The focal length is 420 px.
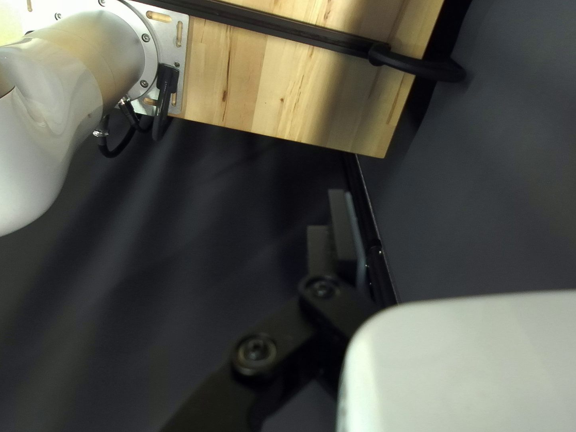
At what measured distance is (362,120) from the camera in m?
0.577

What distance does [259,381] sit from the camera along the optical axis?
0.090 m

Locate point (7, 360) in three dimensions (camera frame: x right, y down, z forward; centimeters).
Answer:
(-39.4, 20.3, 60.5)

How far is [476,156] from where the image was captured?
56.9 centimetres

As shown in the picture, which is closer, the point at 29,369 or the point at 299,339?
the point at 299,339

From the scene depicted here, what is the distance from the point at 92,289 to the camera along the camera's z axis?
0.707 metres

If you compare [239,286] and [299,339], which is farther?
[239,286]

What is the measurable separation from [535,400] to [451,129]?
636 mm

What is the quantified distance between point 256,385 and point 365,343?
0.029 meters

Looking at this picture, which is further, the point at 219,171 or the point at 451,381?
the point at 219,171

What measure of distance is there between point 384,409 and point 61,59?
385mm

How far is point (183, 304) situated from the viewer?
2.335 feet

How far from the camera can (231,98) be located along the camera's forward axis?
21.65 inches

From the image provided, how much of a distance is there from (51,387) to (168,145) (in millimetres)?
585

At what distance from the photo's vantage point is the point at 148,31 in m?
0.497

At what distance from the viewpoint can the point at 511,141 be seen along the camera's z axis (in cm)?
49.5

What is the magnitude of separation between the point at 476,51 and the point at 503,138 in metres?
0.139

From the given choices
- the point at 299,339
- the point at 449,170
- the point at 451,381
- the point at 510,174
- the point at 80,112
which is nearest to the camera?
the point at 451,381

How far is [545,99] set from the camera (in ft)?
1.455

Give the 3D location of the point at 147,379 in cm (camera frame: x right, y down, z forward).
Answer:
(-20.2, 23.4, 61.4)

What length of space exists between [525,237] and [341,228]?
1.405 ft

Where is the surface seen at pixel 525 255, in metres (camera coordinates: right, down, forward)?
(0.264, 0.044, 0.466)

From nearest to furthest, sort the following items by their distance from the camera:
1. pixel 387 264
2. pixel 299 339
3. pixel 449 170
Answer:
pixel 299 339 < pixel 449 170 < pixel 387 264
